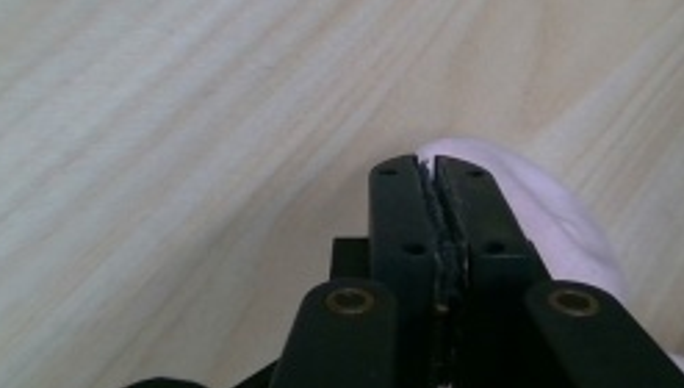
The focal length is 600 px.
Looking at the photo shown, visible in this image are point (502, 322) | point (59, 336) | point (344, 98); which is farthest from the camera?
point (344, 98)

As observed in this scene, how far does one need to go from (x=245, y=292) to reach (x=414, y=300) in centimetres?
5.1

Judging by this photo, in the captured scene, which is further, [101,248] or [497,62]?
[497,62]

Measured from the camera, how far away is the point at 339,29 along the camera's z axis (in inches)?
5.44

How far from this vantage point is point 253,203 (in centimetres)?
12.5

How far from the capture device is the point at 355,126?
0.134m

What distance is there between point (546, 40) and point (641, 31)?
0.099ft

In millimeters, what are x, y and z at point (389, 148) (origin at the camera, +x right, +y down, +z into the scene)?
(11, -10, 134)

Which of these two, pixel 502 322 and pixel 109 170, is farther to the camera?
pixel 109 170

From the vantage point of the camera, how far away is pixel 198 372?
0.116 metres

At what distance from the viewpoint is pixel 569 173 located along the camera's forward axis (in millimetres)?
143

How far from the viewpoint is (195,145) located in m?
0.125

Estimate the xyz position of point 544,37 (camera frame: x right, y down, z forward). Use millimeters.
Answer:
(52, -40, 150)

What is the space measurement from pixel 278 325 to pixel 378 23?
72 millimetres

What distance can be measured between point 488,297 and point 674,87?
4.48 inches

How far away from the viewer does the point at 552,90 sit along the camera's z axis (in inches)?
5.80

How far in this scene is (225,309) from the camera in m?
0.119

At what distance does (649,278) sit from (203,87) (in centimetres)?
11.3

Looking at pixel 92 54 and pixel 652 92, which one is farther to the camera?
pixel 652 92

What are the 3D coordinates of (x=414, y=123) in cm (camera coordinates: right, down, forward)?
(1.7, -1.6, 13.7)

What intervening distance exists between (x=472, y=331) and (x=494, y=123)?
7.4cm

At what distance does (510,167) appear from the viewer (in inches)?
5.06

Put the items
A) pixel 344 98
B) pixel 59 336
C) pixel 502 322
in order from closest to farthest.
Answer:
pixel 502 322, pixel 59 336, pixel 344 98
